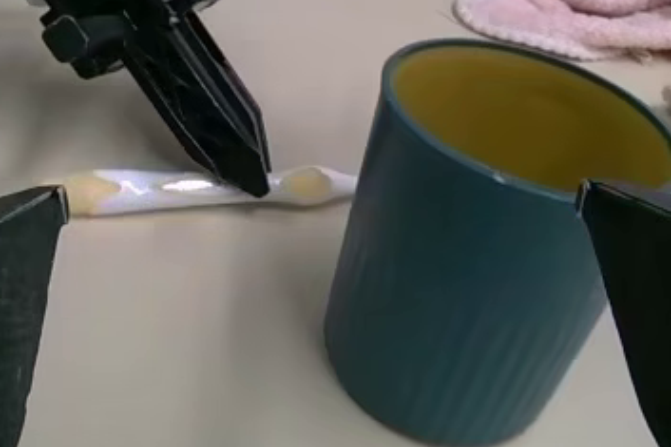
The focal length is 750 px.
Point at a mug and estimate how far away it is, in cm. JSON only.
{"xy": [464, 307], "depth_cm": 19.2}
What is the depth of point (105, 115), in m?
0.329
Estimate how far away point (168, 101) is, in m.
0.284
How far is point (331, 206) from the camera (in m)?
0.305
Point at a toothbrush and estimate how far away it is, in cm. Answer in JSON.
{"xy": [105, 193], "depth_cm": 27.6}
